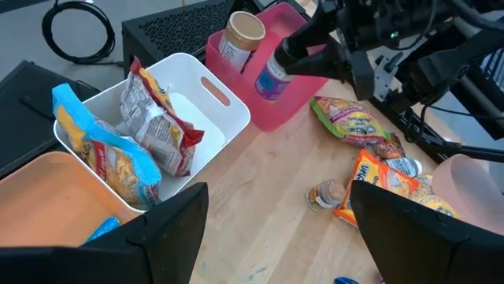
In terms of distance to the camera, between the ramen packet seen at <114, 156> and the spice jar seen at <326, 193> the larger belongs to the spice jar.
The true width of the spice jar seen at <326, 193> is 4 centimetres.
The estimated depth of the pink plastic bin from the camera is 57 centimetres.
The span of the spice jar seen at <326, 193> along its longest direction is 6 centimetres.
